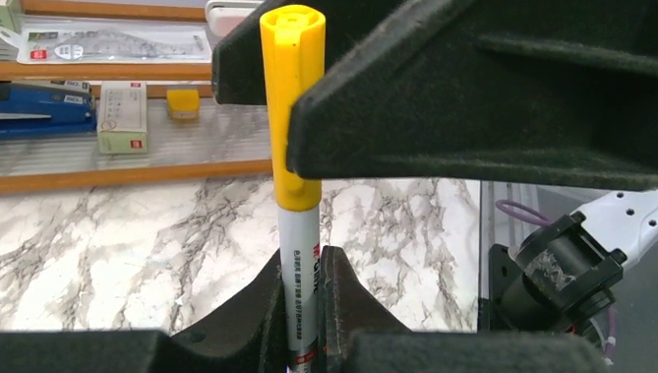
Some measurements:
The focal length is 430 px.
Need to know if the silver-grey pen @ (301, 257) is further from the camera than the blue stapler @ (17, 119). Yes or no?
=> no
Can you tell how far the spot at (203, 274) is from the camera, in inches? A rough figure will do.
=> It's about 18 in away.
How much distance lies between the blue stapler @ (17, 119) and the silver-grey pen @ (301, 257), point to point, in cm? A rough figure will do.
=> Close to 56 cm.
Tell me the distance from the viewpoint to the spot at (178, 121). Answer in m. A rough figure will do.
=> Maybe 0.60 m.
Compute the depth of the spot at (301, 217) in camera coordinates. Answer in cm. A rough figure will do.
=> That's 10 cm.
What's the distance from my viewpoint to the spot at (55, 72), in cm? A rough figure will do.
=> I'd say 38 cm.
